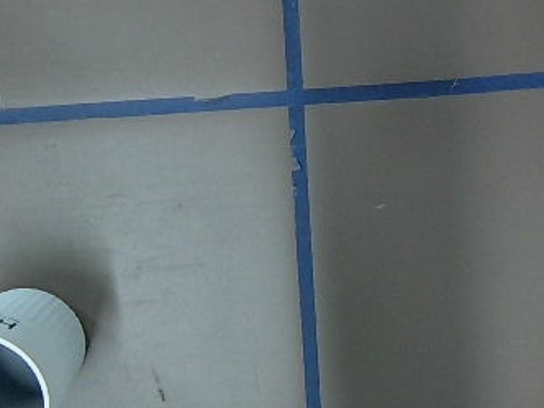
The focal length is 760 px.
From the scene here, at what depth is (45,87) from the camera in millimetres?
480

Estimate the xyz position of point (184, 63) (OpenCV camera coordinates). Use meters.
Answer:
(-0.055, -0.088, 0.477)

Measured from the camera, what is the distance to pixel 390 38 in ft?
1.555

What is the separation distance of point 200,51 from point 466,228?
20.6 centimetres

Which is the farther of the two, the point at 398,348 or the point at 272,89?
the point at 398,348

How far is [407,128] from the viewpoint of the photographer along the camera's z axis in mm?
484

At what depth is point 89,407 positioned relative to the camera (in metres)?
0.519

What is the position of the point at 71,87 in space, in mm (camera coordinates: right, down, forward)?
(-126, -73, 480)

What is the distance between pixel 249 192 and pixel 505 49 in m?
0.185

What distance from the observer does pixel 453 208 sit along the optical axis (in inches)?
19.42

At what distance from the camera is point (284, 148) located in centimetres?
48.7

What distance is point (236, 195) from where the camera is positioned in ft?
1.615

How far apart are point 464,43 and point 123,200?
23.8cm

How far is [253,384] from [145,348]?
77 mm

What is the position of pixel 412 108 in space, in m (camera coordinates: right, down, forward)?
(0.089, -0.060, 0.482)

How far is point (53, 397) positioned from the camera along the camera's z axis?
0.430 meters

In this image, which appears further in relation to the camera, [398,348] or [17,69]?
[398,348]

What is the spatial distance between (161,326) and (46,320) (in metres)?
0.079

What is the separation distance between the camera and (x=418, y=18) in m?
0.472

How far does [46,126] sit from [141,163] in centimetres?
6.3
